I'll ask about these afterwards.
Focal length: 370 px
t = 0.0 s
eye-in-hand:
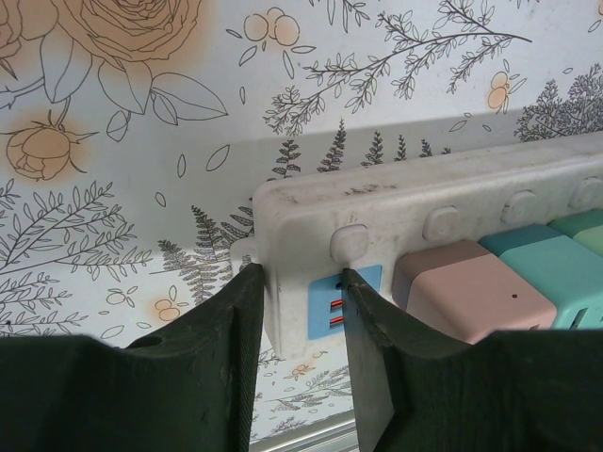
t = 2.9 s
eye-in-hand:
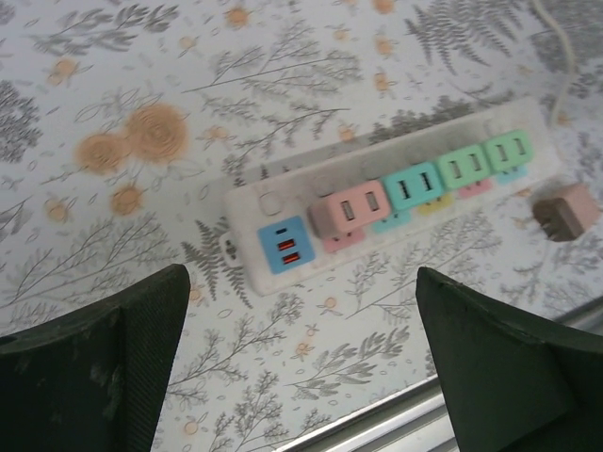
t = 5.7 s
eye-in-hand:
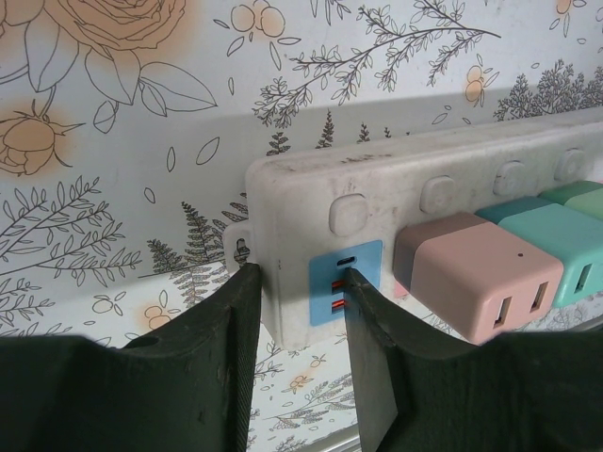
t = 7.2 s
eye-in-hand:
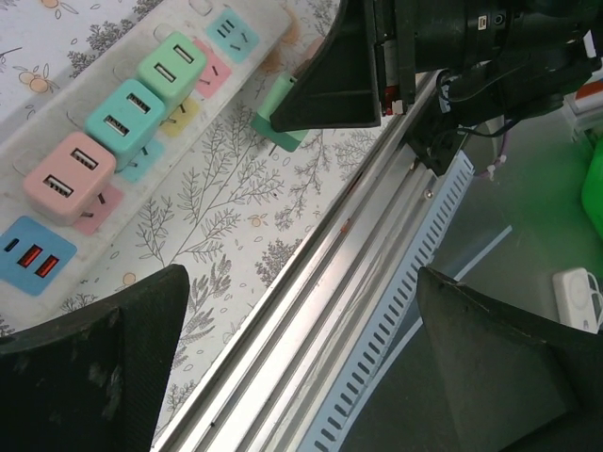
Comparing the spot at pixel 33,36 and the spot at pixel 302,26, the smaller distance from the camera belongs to the spot at pixel 33,36.
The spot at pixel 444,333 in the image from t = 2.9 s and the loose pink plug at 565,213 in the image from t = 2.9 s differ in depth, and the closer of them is the spot at pixel 444,333 in the image from t = 2.9 s.
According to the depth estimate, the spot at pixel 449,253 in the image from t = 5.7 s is thirteen centimetres from the camera.
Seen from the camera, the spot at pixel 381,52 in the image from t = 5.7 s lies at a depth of fifteen centimetres.
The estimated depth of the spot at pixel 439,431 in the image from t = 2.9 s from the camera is thirty-one centimetres.
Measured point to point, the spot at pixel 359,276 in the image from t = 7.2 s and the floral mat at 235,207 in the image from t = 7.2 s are fourteen centimetres apart.
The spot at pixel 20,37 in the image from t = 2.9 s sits twenty-six centimetres from the camera.
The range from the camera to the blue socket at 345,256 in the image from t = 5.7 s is fourteen centimetres.
